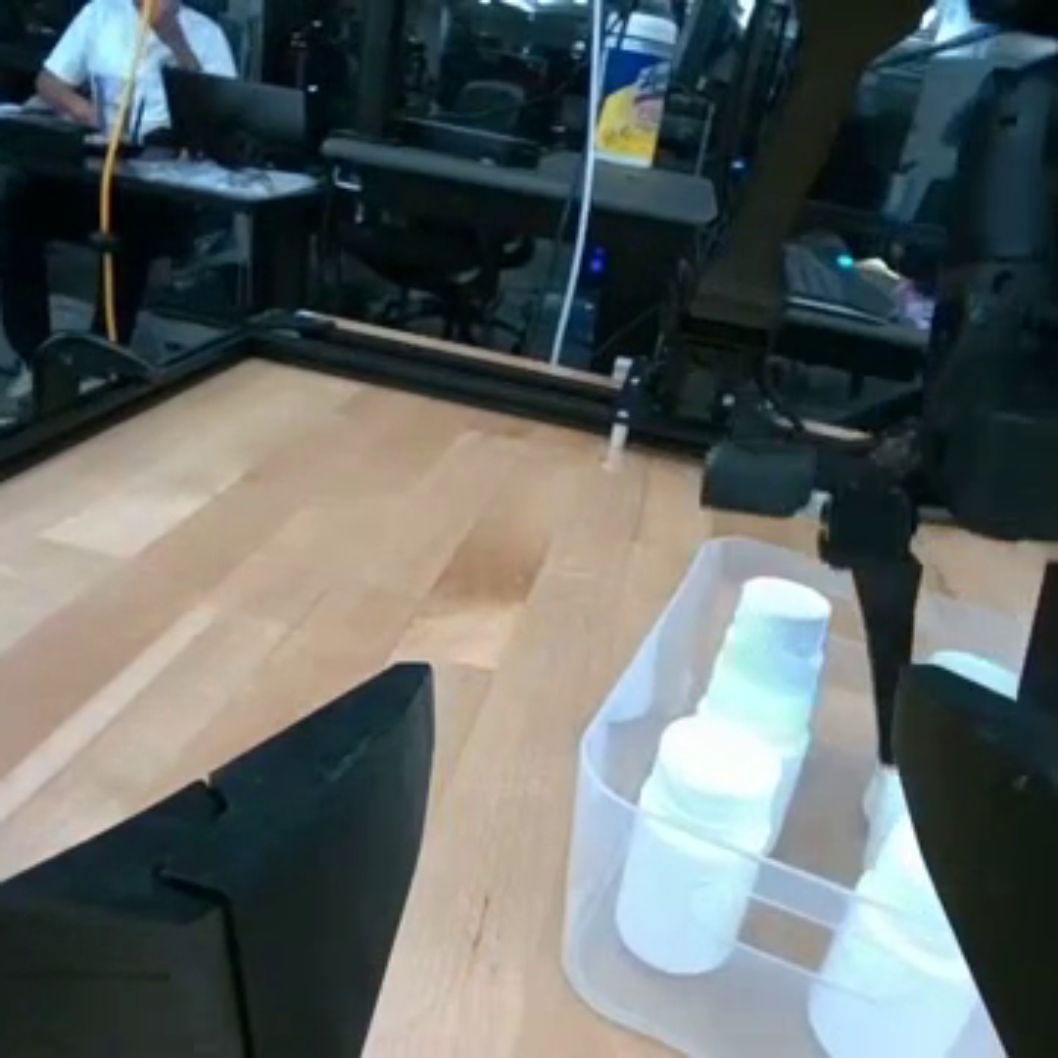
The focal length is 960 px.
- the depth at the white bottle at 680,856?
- 24.9 centimetres
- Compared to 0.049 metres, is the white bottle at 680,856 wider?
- no
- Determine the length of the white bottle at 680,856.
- 7.3 centimetres
